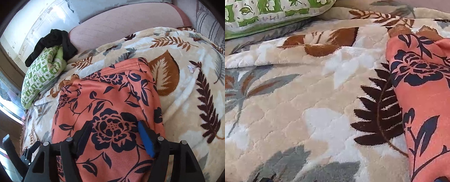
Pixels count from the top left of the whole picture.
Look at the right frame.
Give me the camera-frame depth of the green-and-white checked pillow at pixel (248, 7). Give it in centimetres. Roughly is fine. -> 30 cm
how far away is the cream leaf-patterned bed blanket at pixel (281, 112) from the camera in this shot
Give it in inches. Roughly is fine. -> 8 in
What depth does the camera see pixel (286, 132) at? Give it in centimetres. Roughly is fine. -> 17 cm
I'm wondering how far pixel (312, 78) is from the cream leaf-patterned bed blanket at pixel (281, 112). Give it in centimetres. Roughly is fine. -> 6 cm
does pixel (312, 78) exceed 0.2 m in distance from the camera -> yes
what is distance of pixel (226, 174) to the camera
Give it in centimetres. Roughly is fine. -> 14 cm
